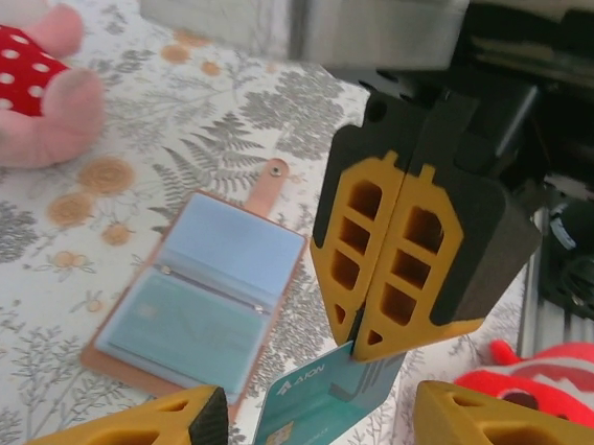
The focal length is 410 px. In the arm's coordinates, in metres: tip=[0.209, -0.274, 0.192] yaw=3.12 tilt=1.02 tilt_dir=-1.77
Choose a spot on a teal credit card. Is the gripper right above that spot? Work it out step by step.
Teal credit card: pixel (319, 401)
Going straight down, the gripper lands at: (291, 424)
Offset right in the image: about 0.011 m
Offset up in the image: about 0.008 m
Image right, in the arm's axes = (cos(yaw), sin(yaw)) = (cos(3.12), sin(3.12)) = (-1.000, 0.022)
Image up, in the arm's axes = (-sin(yaw), cos(yaw)) = (-0.022, -1.000)
Move = offset right * image right + offset up * image up = 0.011 * (-1.000, 0.022) + 0.008 * (-0.022, -1.000) = (-0.011, -0.008) m
Target = tip + move = (0.209, -0.274) + (-0.011, -0.008) = (0.198, -0.282) m
Length of the move = sqrt((-0.011)^2 + (-0.008)^2) = 0.014 m
Lined up (within 0.02 m)? 0.014 < 0.02, so yes
